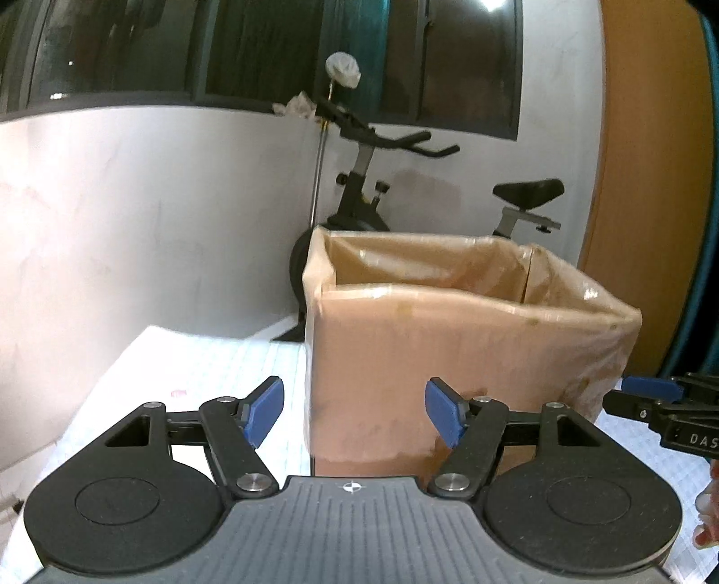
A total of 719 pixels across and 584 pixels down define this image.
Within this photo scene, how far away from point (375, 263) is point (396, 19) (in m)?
1.744

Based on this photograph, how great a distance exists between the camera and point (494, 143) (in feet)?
3.739

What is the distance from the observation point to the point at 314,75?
1.480 m

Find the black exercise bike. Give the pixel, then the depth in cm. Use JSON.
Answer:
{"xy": [359, 189], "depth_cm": 120.2}

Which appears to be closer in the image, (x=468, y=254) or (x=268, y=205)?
(x=468, y=254)

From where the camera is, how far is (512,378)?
0.704ft

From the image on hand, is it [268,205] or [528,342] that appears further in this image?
[268,205]

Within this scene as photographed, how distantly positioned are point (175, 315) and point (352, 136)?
2.826 ft

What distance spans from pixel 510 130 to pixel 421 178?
0.444m

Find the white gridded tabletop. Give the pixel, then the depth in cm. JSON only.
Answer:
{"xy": [215, 368], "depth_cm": 48.3}

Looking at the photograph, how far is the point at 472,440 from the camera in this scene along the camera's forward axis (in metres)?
0.074

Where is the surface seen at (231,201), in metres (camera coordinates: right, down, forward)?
(-0.476, -0.361, 1.164)

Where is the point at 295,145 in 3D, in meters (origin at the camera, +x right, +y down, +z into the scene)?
(-0.278, -0.687, 1.382)

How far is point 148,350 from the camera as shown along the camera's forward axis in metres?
0.497

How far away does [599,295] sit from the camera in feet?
0.909

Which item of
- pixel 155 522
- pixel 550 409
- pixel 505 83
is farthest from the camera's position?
pixel 505 83

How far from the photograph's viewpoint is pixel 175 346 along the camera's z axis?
0.521 metres

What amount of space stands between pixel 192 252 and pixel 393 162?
92.1 centimetres

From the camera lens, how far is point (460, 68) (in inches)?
46.36

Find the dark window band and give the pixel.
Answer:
[252, 49]
